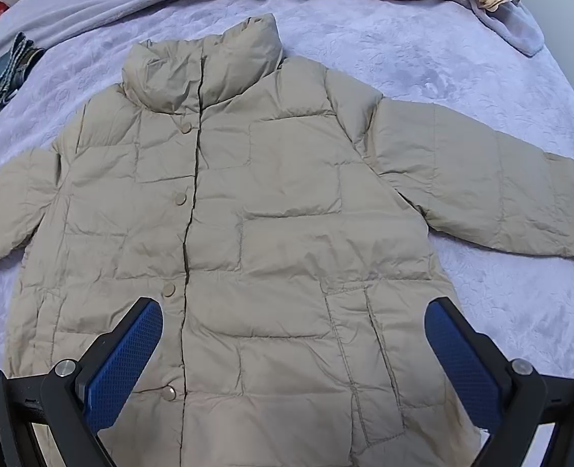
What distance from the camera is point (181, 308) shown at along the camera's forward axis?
28.3cm

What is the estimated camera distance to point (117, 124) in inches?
14.27

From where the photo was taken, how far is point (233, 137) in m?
0.357

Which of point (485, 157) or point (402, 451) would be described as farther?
point (485, 157)

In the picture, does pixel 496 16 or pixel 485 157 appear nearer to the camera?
pixel 485 157

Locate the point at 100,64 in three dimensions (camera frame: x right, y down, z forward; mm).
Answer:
(-348, -304, 441)

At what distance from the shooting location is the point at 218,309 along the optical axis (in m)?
0.277

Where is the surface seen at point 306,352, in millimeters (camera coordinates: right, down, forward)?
(16, 103, 257)

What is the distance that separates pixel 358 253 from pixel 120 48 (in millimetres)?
556

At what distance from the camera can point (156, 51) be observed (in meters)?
0.366

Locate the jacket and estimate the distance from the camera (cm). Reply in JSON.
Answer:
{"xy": [276, 231], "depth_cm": 30.0}

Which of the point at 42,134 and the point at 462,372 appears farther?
the point at 42,134

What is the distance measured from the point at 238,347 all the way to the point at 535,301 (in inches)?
13.20

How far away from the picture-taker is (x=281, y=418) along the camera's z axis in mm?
234

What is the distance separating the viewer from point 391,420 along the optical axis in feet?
0.747

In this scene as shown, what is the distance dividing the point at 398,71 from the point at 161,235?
0.380m

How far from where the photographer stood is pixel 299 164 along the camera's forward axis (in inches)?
12.80

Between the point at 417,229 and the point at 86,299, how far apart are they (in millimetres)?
356
